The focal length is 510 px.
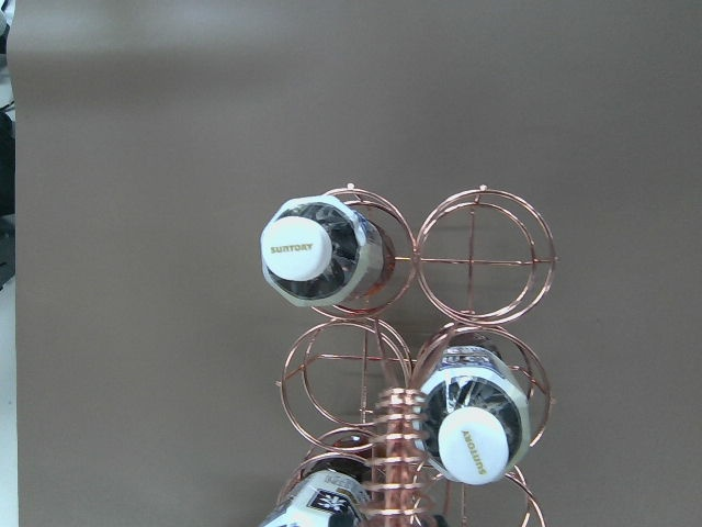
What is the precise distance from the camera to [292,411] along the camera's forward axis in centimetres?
48.4

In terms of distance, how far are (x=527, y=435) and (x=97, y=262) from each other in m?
0.417

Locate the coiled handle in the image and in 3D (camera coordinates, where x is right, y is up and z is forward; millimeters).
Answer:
[387,444], at (21, -103, 295)

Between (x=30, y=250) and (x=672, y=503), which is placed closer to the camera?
(x=672, y=503)

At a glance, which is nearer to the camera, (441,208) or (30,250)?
(441,208)

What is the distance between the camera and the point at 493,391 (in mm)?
265

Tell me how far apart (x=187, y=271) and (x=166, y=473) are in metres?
0.197

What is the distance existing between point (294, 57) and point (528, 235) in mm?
269

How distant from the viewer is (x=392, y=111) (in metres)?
0.467

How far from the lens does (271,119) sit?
0.475 meters

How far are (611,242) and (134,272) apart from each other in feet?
1.454

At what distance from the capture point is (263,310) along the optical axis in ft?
1.581

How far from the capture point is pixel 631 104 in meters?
0.451

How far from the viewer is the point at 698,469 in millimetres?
457

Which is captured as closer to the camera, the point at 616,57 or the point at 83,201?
the point at 616,57

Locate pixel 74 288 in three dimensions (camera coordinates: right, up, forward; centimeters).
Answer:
(-26.9, -2.1, 49.4)

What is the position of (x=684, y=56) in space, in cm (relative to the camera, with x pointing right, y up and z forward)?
(29.4, 18.5, 44.7)

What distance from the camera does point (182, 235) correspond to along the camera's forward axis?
0.485 meters
